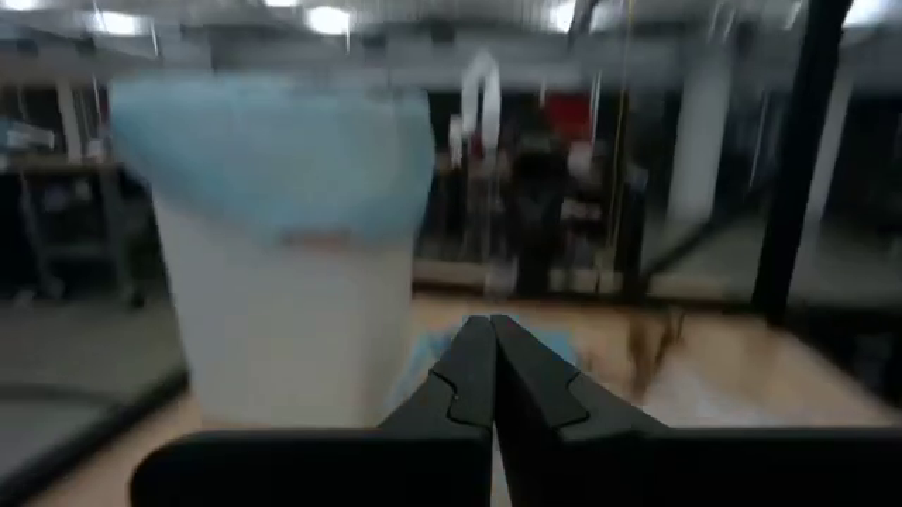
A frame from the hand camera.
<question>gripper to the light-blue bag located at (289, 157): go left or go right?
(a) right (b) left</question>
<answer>(b)</answer>
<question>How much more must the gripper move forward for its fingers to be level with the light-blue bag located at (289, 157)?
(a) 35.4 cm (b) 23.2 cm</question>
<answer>(b)</answer>
